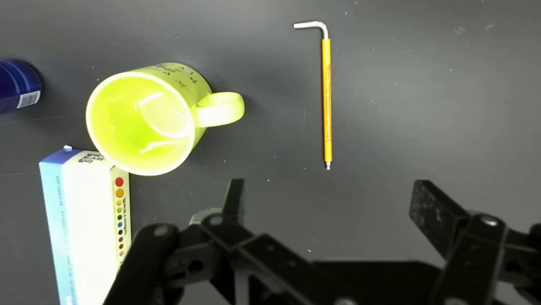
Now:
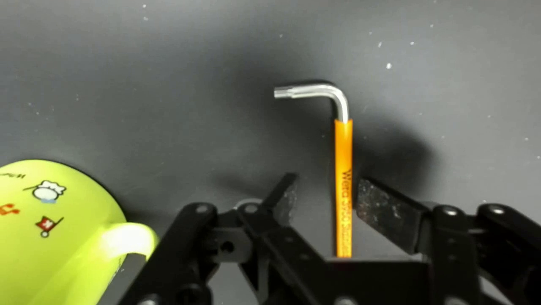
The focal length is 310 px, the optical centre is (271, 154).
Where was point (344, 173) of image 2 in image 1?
[327, 67]
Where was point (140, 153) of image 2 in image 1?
[225, 58]
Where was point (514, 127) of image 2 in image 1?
[406, 44]
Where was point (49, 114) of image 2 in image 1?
[182, 36]
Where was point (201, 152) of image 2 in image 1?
[256, 57]
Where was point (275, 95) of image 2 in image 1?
[294, 26]
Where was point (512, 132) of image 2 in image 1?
[406, 46]
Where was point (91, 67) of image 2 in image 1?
[207, 12]
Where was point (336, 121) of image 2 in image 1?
[322, 39]
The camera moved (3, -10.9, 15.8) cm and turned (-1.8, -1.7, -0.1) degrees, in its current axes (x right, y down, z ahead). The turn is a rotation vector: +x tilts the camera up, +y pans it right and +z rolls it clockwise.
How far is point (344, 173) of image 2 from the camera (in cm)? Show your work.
In image 1: (327, 67)
Lens distortion: small
With the camera's turn undone = (327, 67) rotated by (1.8, 1.7, 0.1) degrees = (337, 56)
Disparity in y = 56 - 173 = -117 px
Pixels from centre = 56 - 154 = -98 px
Depth = (focal length * move down - pixels from centre * move ahead) / disparity = (310 * (-10.9) - (-98) * 15.8) / (-117) = (-3379 - (-1548.4)) / (-117) = -1830.6 / (-117) = 15.6 cm
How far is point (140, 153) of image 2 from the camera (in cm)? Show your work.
In image 1: (225, 58)
Lens distortion: small
With the camera's turn undone = (225, 58) rotated by (1.8, 1.7, 0.1) degrees = (234, 48)
Disparity in y = 48 - 153 = -105 px
Pixels from centre = 48 - 154 = -106 px
Depth = (focal length * move down - pixels from centre * move ahead) / disparity = (310 * (-10.9) - (-106) * 15.8) / (-105) = (-3379 - (-1674.8)) / (-105) = -1704.2 / (-105) = 16.2 cm
